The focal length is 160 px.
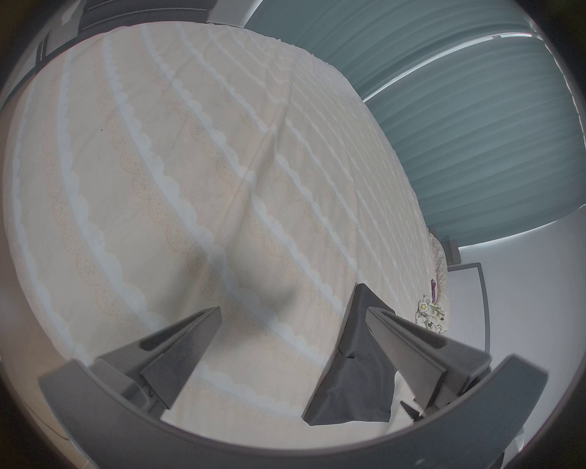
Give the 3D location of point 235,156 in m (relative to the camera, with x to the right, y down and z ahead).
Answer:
(-0.064, -0.088, 0.161)

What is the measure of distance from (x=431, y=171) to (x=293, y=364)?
1.70m

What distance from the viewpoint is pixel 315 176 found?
0.24 m

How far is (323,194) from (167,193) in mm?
210

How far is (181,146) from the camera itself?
123mm

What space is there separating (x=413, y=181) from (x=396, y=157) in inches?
22.09

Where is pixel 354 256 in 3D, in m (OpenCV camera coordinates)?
(0.108, 0.038, 0.265)

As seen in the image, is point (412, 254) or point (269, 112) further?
point (412, 254)

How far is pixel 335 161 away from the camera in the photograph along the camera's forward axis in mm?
298

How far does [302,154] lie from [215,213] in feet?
0.56

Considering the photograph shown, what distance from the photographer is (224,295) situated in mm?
126

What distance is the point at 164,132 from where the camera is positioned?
113mm

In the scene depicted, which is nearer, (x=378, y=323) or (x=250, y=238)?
(x=378, y=323)

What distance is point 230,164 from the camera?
15.5 centimetres

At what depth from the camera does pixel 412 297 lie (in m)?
0.46

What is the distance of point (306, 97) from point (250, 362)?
0.50m

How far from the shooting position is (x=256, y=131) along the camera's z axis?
187 millimetres

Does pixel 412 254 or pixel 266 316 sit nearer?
pixel 266 316

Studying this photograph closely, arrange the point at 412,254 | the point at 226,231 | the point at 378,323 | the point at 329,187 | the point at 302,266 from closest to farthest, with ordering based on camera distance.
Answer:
1. the point at 378,323
2. the point at 226,231
3. the point at 302,266
4. the point at 329,187
5. the point at 412,254

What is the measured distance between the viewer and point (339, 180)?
0.29 m

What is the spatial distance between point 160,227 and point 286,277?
0.13m

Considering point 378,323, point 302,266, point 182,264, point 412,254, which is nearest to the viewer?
point 378,323

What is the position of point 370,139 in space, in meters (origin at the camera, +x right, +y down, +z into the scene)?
(0.322, -0.390, 0.550)
